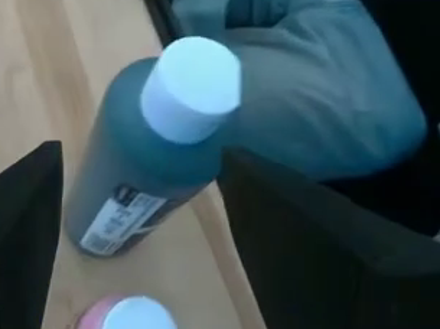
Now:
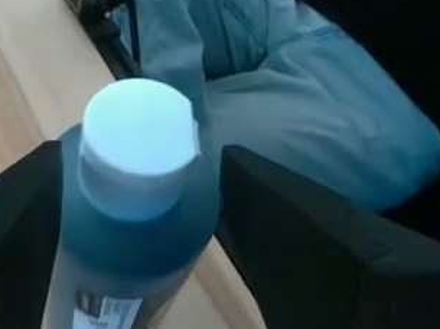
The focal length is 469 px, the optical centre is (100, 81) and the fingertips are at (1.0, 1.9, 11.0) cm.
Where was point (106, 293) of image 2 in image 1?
[142, 189]
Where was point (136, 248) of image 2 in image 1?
[167, 163]
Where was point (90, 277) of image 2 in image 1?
[131, 175]
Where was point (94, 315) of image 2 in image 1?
[124, 204]
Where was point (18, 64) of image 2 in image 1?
out of view
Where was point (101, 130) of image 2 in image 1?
[172, 69]
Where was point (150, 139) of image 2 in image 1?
[205, 85]
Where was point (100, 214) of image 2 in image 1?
[149, 128]
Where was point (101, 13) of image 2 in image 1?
out of view
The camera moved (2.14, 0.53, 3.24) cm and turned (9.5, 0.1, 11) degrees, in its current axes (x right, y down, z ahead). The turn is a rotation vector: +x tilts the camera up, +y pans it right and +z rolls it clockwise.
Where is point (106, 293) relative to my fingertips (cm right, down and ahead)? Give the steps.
In image 1: (142, 189)
Lens distortion: small
Without the rotation = (142, 189) rotated by (-9.5, -0.1, -11) degrees = (172, 264)
Shift in x = 172 − 106 = 66 px
Pixels from centre = 172 − 100 = 72 px
Depth = (focal length × move right − pixels from centre × move ahead) ÷ shift = (469 × 2.14 − 72 × 3.24) ÷ 66 = (1003.66 − 233.28) ÷ 66 = 770.38 ÷ 66 = 11.7 cm
Right of the camera = (x − centre x) × depth ÷ focal length = (106 − 100) × 11.7 ÷ 469 = 0.1 cm
Down from the camera = (y − centre y) × depth ÷ focal length = (293 − 81) × 11.7 ÷ 469 = 5.3 cm
Offset = (right, down, depth) − fingertips = (0.1, 5.3, 11.7) − (1.0, 1.9, 11.0) = (-0.9, 3.4, 0.7) cm
Is that point where the fingertips would close? no
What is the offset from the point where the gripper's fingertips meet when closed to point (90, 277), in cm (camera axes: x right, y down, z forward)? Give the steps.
In image 1: (131, 175)
Lens distortion: small
Without the rotation = (131, 175) rotated by (-9.5, -0.1, -11) degrees = (158, 251)
Shift in x = 158 − 90 = 68 px
Pixels from centre = 158 − 100 = 58 px
Depth = (focal length × move right − pixels from centre × move ahead) ÷ shift = (469 × 2.14 − 58 × 3.24) ÷ 68 = (1003.66 − 187.92) ÷ 68 = 815.74 ÷ 68 = 12.0 cm
Right of the camera = (x − centre x) × depth ÷ focal length = (90 − 100) × 12.0 ÷ 469 = -0.3 cm
Down from the camera = (y − centre y) × depth ÷ focal length = (277 − 81) × 12.0 ÷ 469 = 5.0 cm
Offset = (right, down, depth) − fingertips = (-0.3, 5.0, 12.0) − (1.0, 1.9, 11.0) = (-1.3, 3.1, 1.0) cm
Is that point where the fingertips would close? no
